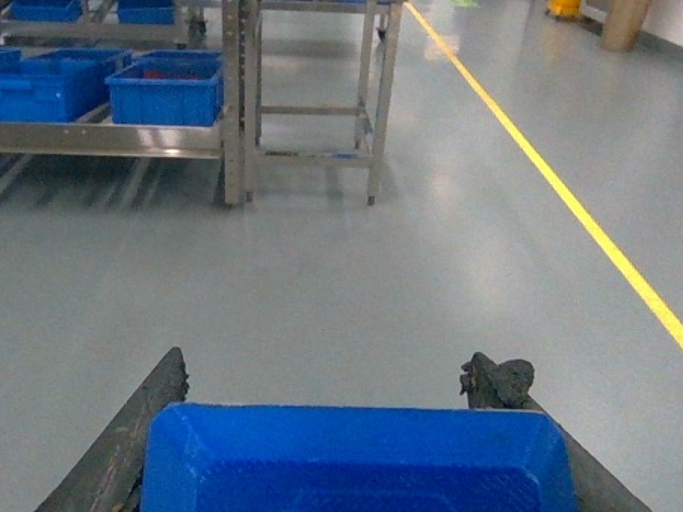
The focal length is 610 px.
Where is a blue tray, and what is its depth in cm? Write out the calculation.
Position in the image: (253, 490)
Opposite edges: (142, 496), (574, 496)
Apparent size = 574 - 142 = 432 px
Actual size ≈ 4.5 cm
Depth = focal length * actual size / apparent size = 610 * 4.5 / 432 = 6.4 cm
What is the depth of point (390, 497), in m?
0.060
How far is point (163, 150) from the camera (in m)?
2.010
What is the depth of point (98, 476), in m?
0.068
